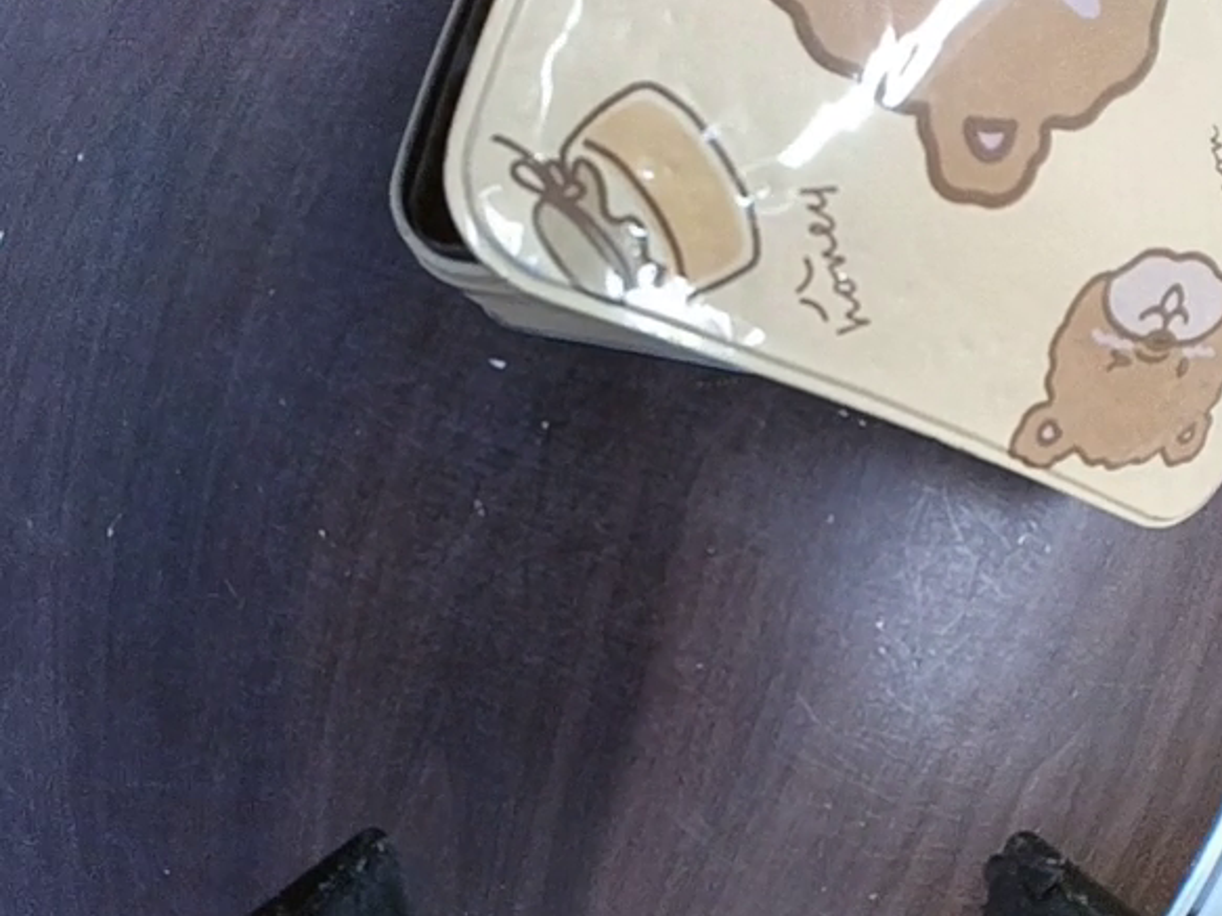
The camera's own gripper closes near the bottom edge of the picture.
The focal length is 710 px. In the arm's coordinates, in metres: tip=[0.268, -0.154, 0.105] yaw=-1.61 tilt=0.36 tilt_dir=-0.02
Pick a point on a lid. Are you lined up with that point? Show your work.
Lid: pixel (682, 181)
Where the gripper would land: (699, 689)
Error right in the picture ≈ -0.003 m
Error up in the picture ≈ 0.099 m
Picture right, in the arm's axes = (cos(yaw), sin(yaw)) = (cos(-1.61), sin(-1.61)) = (-0.039, -0.999)
Picture up, in the arm's axes = (-sin(yaw), cos(yaw)) = (0.999, -0.039)
Move = error right × picture right + error up × picture up = -0.003 × (-0.039, -0.999) + 0.099 × (0.999, -0.039) = (0.099, -0.001) m
Target = tip + move = (0.268, -0.154) + (0.099, -0.001) = (0.367, -0.155) m
Length of the move = √(0.099² + (-0.001)²) = 0.099 m
Lined up (within 0.02 m)? 0.099 ≥ 0.02, so no
